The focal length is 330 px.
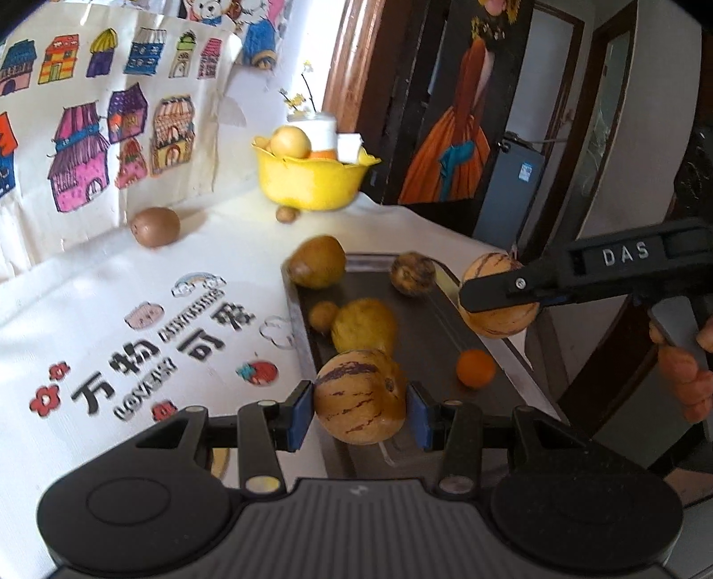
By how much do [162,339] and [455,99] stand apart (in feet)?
3.389

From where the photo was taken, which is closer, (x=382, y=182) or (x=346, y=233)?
(x=346, y=233)

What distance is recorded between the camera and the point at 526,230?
7.300ft

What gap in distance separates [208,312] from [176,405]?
107 millimetres

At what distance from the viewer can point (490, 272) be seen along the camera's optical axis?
179 millimetres

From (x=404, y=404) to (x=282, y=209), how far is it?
0.399 meters

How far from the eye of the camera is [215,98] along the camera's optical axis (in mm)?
369

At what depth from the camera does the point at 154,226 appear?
32.4 centimetres

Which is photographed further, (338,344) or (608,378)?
(608,378)

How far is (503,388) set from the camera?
271 mm

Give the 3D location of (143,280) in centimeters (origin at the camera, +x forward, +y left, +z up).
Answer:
(29.1, 22.6, 2.8)

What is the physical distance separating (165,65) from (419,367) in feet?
1.441

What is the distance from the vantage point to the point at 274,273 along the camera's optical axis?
356 millimetres

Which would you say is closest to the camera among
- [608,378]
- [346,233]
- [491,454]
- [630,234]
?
[630,234]

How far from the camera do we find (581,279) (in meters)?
0.107

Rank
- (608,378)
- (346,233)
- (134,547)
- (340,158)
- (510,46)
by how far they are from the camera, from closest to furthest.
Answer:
1. (134,547)
2. (346,233)
3. (340,158)
4. (608,378)
5. (510,46)

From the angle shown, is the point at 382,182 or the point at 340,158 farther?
the point at 382,182

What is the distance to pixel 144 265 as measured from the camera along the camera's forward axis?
31.3 centimetres

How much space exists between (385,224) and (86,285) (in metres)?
0.450

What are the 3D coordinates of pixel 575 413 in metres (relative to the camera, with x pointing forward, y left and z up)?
(0.842, -0.682, -0.335)

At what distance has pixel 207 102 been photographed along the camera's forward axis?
1.176 feet

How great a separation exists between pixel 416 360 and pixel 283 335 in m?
0.118

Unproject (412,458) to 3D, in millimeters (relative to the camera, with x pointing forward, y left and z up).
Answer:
(203, -35, -100)
